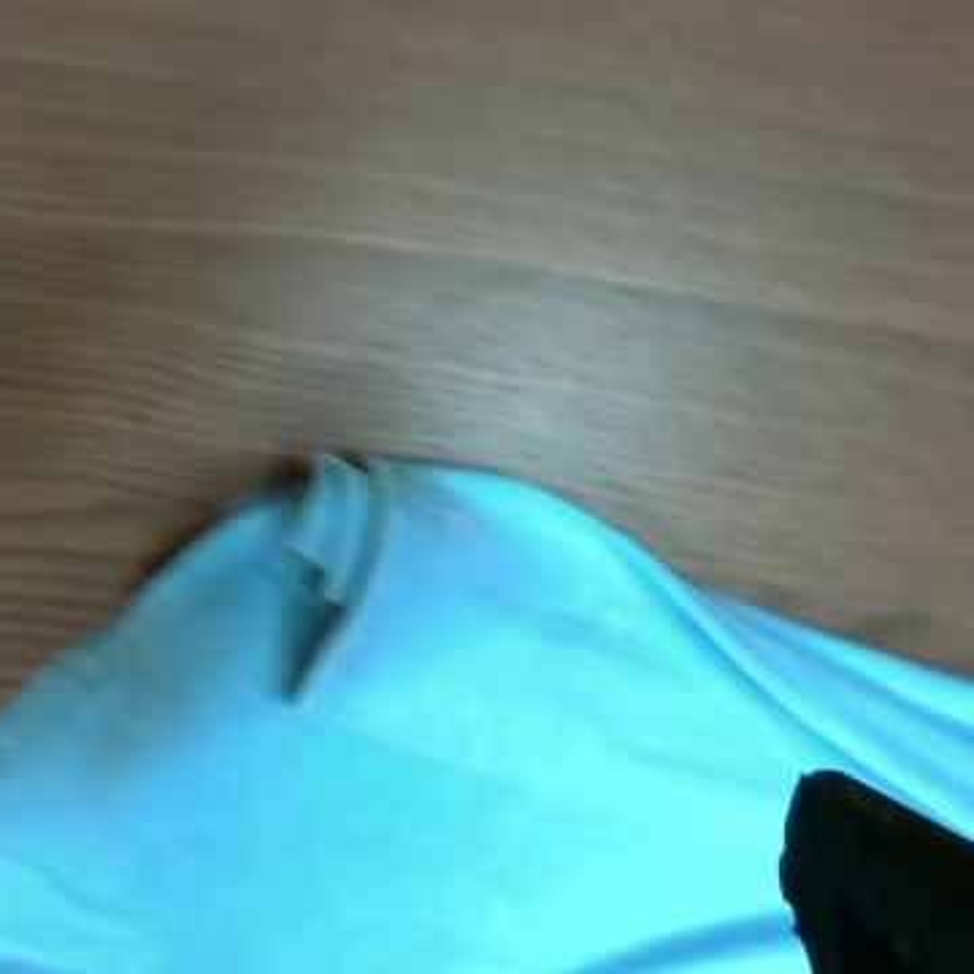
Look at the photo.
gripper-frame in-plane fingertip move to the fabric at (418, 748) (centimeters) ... right by 2, down by 13
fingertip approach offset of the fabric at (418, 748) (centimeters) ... 15
